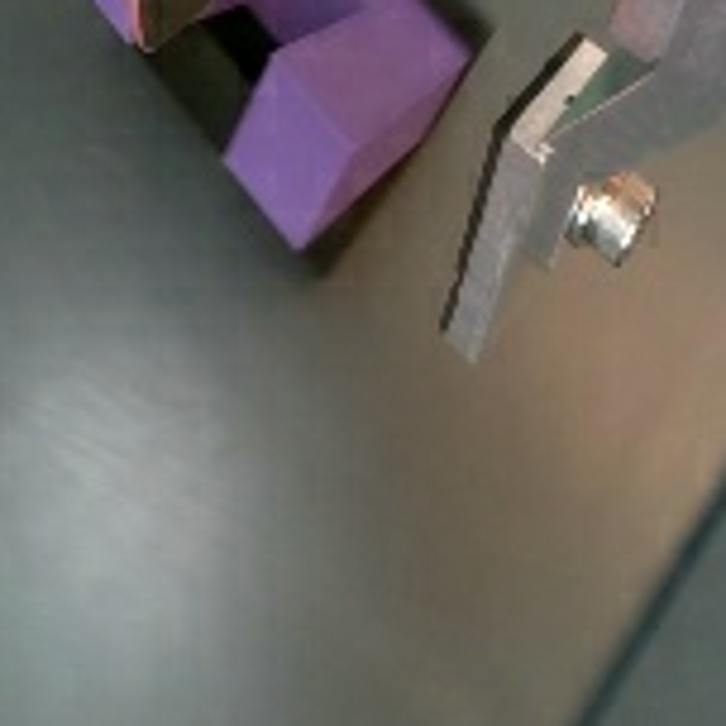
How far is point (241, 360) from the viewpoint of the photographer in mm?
276

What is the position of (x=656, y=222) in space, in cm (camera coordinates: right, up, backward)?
(11.5, 4.2, -31.0)

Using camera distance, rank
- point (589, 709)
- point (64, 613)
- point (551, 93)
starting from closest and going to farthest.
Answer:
point (551, 93)
point (64, 613)
point (589, 709)

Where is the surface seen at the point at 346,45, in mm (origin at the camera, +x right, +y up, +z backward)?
(-5, 71, -220)

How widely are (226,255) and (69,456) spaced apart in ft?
0.263

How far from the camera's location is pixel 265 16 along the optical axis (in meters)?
0.263

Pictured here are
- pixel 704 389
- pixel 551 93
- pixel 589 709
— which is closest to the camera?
pixel 551 93

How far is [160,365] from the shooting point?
0.887 ft

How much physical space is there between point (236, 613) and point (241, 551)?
0.016m

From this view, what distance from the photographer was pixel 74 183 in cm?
27.5

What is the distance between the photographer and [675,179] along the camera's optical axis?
1.030 ft

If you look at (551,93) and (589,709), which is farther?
(589,709)

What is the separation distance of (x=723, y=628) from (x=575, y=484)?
0.056 meters

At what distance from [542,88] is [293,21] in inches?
6.72

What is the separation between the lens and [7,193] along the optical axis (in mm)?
270

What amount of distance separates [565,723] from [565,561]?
1.62 inches

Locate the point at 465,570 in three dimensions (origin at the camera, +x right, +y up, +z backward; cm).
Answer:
(3.5, -5.5, -27.8)

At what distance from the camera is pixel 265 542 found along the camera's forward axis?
26.8 centimetres

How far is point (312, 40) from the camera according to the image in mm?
209

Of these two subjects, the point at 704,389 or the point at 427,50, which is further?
the point at 704,389

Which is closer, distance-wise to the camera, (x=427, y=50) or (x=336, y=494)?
(x=427, y=50)

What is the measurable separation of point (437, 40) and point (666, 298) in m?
0.119

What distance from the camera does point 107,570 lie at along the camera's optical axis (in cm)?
25.8
